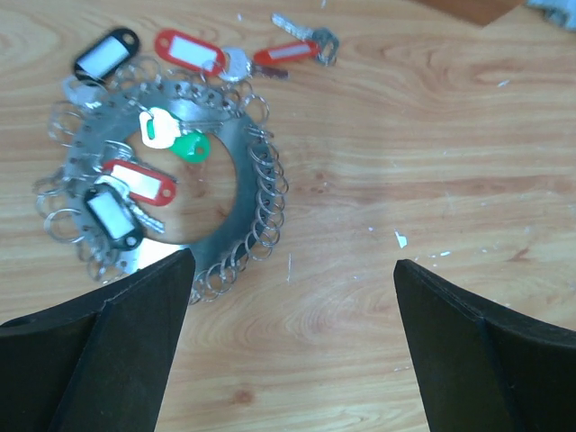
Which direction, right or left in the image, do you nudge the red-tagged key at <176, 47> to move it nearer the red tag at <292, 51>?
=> right
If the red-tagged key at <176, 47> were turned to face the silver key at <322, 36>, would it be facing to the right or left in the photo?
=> right
